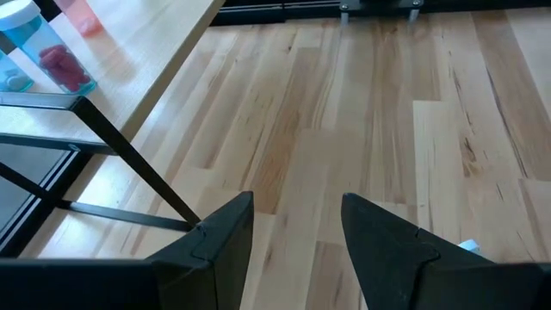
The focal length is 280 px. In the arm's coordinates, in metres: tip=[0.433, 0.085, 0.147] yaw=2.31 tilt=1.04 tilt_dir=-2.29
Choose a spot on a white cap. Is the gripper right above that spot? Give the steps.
White cap: at (18, 17)
Where the gripper would land: (326, 298)
Offset right in the picture ≈ -0.161 m
Offset up in the picture ≈ 0.119 m
Picture right, in the arm's axes = (cos(yaw), sin(yaw)) = (cos(2.31), sin(2.31)) = (-0.674, 0.739)
Picture up, in the arm's axes = (-sin(yaw), cos(yaw)) = (-0.739, -0.674)
Move = offset right * picture right + offset up * picture up = -0.161 * (-0.674, 0.739) + 0.119 * (-0.739, -0.674) = (0.021, -0.199) m
Goal = tip + move = (0.433, 0.085) + (0.021, -0.199) = (0.454, -0.114) m
Length of the move = sqrt(0.021^2 + (-0.199)^2) = 0.200 m
Lined up (within 0.02 m)? 0.200 >= 0.02, so no
